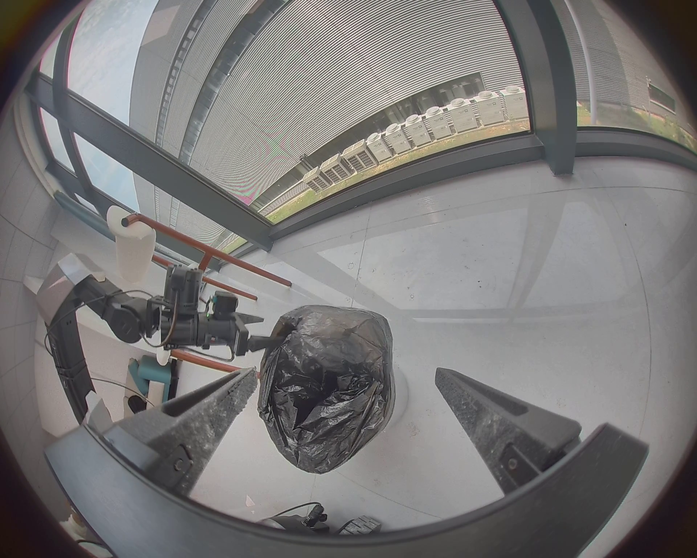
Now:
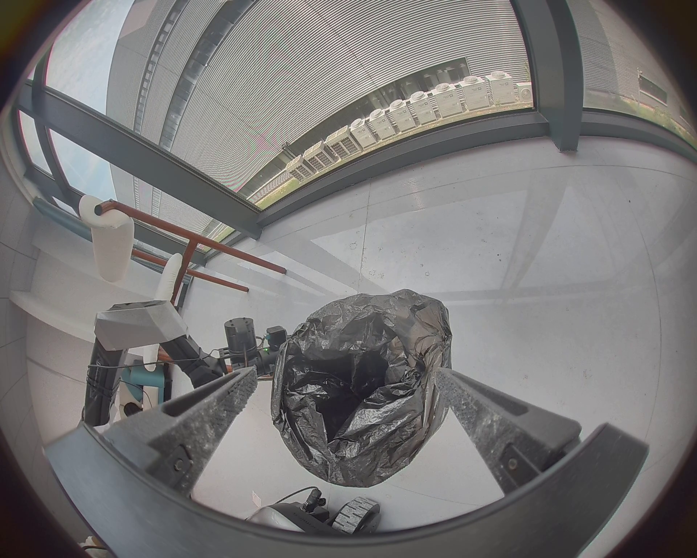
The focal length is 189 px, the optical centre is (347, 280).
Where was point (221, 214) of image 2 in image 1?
[234, 225]
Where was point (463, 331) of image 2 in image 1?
[440, 351]
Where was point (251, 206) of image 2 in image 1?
[264, 220]
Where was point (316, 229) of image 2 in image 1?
[321, 246]
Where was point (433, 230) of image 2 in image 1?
[423, 255]
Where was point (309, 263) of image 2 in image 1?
[312, 277]
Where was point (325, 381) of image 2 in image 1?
[307, 384]
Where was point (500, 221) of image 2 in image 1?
[487, 248]
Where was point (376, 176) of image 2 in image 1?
[377, 198]
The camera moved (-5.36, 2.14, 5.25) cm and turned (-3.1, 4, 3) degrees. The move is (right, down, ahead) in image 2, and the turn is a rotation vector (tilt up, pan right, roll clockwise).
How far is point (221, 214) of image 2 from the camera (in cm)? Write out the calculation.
Same point in image 1: (234, 225)
Lens distortion: too large to triangulate
Depth by eye ≈ 87.8 cm
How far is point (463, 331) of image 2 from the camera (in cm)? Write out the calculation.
Same point in image 1: (440, 351)
Lens distortion: too large to triangulate
Depth by eye ≈ 34.5 cm
